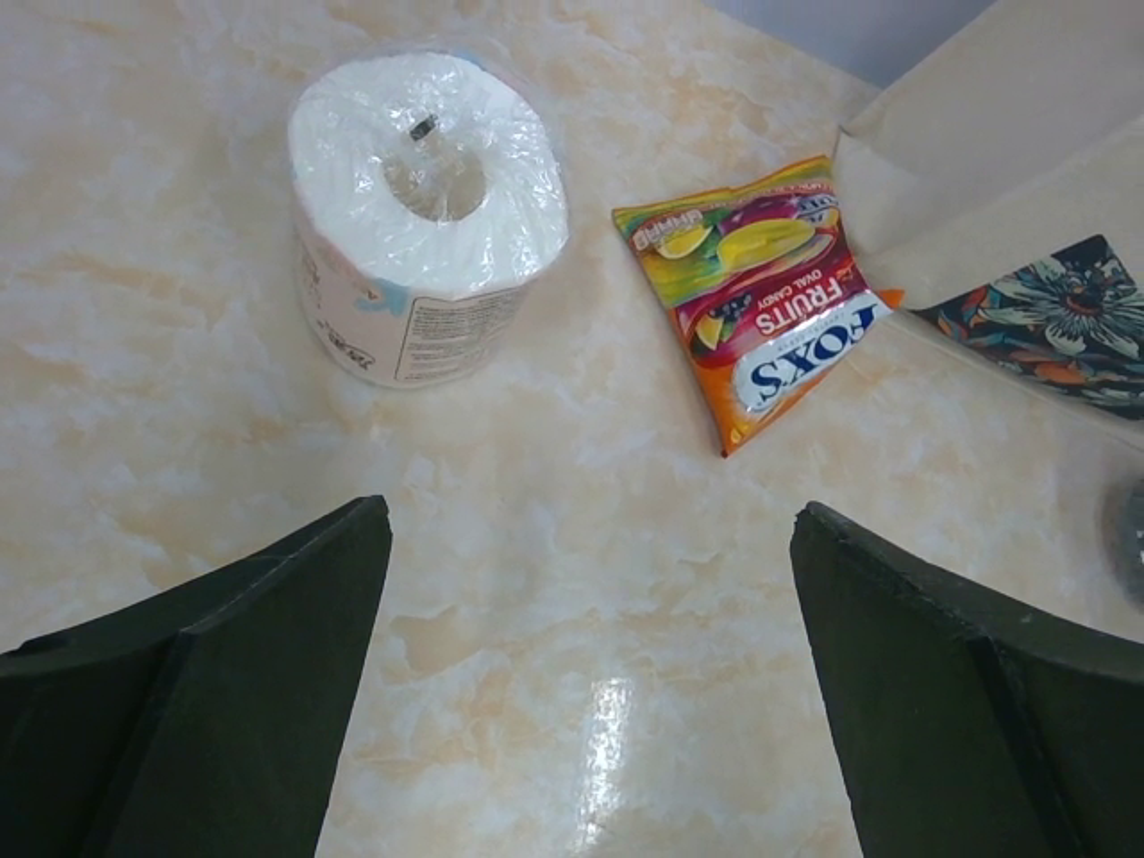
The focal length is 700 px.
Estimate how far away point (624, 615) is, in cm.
35.7
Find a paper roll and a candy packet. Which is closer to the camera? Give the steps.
Paper roll: pixel (431, 206), depth ≈ 25.6 cm
Candy packet: pixel (748, 267), depth ≈ 38.0 cm
Compare the depths: 25.6 < 38.0
Answer: paper roll
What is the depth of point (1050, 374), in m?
0.45
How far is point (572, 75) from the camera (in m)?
0.44
